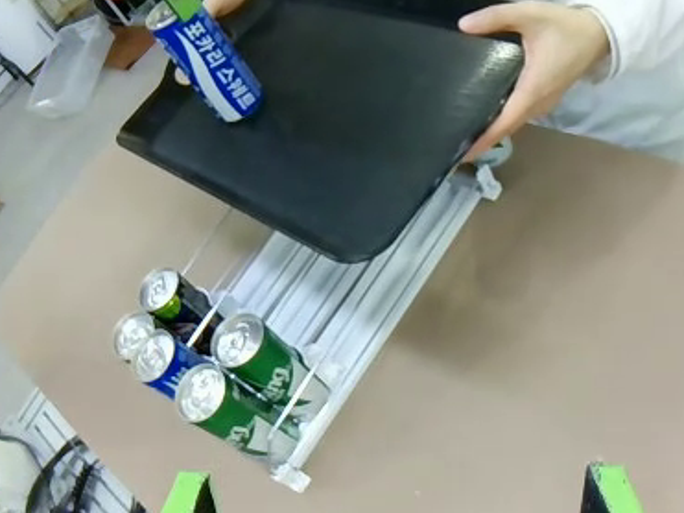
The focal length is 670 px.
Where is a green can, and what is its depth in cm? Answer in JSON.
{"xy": [244, 345], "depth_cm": 54.3}
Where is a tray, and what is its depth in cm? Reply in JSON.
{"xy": [380, 93], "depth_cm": 57.2}
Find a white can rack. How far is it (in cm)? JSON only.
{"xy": [330, 309], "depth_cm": 70.4}
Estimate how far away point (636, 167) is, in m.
0.67
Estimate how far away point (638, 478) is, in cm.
51.4
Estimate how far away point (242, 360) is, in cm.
53.6
